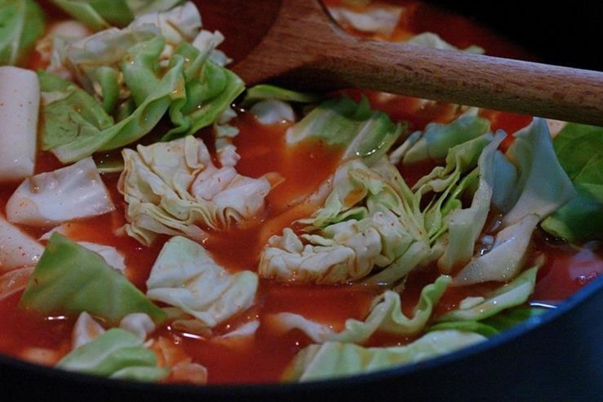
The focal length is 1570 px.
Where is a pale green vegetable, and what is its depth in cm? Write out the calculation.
Pixel: (373, 356)
Opposite edges: (286, 369), (483, 337)
Apparent size = √((483 - 286)² + (369 - 337)²) = 200 px
Actual size ≈ 5.6 cm
Depth = focal length × actual size / apparent size = 1570 × 5.6 / 200 = 44.0 cm
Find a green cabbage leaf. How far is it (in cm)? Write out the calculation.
Pixel: (136, 86)
Opposite edges: (45, 117), (214, 56)
Apparent size = √((214 - 45)² + (117 - 56)²) = 180 px
Actual size ≈ 6.3 cm
Depth = focal length × actual size / apparent size = 1570 × 6.3 / 180 = 55.0 cm
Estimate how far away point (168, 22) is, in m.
0.58
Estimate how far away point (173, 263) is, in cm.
48.0
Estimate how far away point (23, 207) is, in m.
0.51
